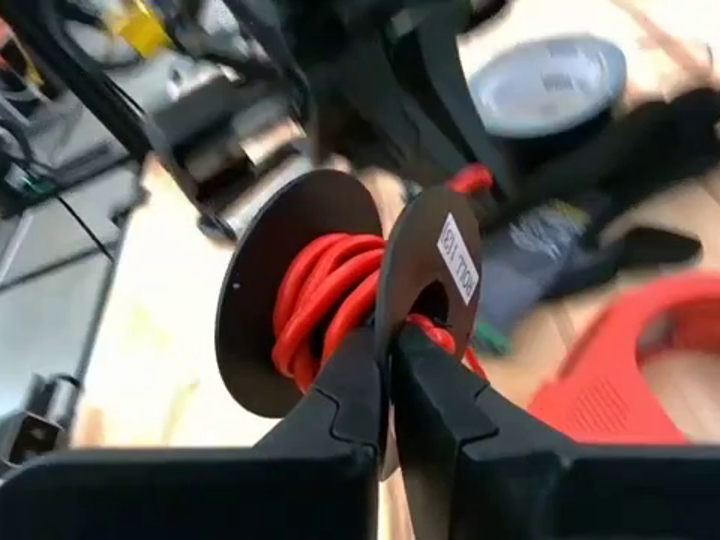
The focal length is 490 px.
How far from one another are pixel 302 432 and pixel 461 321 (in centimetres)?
8.4

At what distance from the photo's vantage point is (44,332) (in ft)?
6.169

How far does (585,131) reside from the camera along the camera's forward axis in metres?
0.304

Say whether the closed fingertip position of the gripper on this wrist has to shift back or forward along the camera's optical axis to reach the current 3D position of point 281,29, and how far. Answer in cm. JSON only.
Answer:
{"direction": "forward", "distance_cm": 6.9}

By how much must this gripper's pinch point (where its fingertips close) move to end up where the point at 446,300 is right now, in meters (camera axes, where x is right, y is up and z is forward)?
(0.018, 0.010, 0.017)

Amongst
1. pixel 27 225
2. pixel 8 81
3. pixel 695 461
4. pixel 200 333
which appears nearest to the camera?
pixel 695 461

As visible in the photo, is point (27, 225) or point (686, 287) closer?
point (686, 287)

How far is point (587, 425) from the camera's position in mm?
213

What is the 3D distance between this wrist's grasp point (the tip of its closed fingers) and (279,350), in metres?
0.023

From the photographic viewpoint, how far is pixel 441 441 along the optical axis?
0.066m

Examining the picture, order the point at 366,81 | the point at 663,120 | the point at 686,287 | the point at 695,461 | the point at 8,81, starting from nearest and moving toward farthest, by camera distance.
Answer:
the point at 695,461 → the point at 366,81 → the point at 686,287 → the point at 663,120 → the point at 8,81

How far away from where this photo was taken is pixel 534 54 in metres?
0.362

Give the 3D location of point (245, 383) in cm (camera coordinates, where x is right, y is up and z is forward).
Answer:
(-2.8, -2.7, 11.5)

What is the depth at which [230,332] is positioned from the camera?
4.40 inches

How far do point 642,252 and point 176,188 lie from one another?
49.6cm

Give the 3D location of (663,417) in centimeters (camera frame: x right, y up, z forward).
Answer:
(12.4, -6.0, 20.5)

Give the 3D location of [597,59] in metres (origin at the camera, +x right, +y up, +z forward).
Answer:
(0.163, 0.145, 0.339)

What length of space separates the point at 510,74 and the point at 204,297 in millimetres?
320

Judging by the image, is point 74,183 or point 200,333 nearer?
point 200,333

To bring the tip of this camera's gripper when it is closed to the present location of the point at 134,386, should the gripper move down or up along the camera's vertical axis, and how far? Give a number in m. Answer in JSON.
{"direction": "down", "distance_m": 0.085}

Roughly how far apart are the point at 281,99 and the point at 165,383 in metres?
0.303

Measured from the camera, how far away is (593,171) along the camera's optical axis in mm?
297

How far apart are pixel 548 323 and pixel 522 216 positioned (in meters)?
0.073

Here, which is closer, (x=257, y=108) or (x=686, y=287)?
(x=257, y=108)

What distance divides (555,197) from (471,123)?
161mm

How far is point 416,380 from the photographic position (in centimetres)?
7.7

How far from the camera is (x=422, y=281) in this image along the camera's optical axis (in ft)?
0.368
